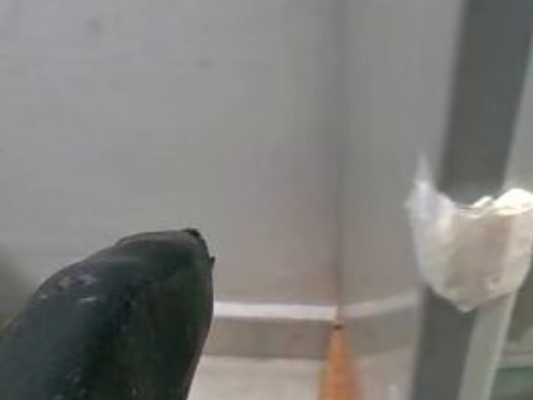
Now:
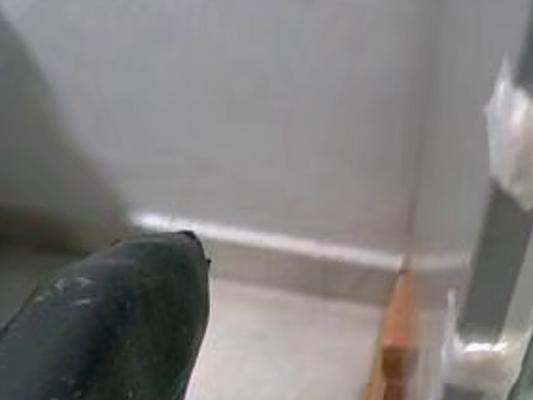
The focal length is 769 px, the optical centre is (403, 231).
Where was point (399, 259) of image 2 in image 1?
[332, 312]
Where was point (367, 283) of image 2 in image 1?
[301, 340]
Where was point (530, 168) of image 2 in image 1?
[463, 272]
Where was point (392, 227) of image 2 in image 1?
[320, 278]
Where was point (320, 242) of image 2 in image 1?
[247, 302]
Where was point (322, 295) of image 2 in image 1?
[256, 355]
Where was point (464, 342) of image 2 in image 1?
out of view
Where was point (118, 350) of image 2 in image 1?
on the gripper
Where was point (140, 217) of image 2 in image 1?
hidden
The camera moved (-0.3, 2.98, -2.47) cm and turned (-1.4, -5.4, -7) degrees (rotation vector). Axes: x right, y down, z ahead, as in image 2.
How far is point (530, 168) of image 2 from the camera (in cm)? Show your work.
Same point in image 1: (463, 272)
Lens distortion: small
Corrected for the turn = (463, 272) rotated by (1.4, 5.4, 7) degrees = (532, 265)
Shift in y = 265 − 168 = 97 px
Pixels from centre = 265 − 231 = 34 px
Depth = (focal length × move down − pixels from centre × move ahead) / shift = (769 × 2.98 − 34 × (-2.47)) / 97 = (2291.62 − (-83.98)) / 97 = 2375.6 / 97 = 24.5 cm
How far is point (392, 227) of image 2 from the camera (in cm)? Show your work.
Same point in image 1: (320, 278)
Lens distortion: small
Corrected for the turn = (320, 278) rotated by (1.4, 5.4, 7) degrees = (389, 253)
Shift in y = 253 − 227 = 26 px
Pixels from centre = 253 − 231 = 22 px
Depth = (focal length × move down − pixels from centre × move ahead) / shift = (769 × 2.98 − 22 × (-2.47)) / 26 = (2291.62 − (-54.34)) / 26 = 2345.96 / 26 = 90.2 cm
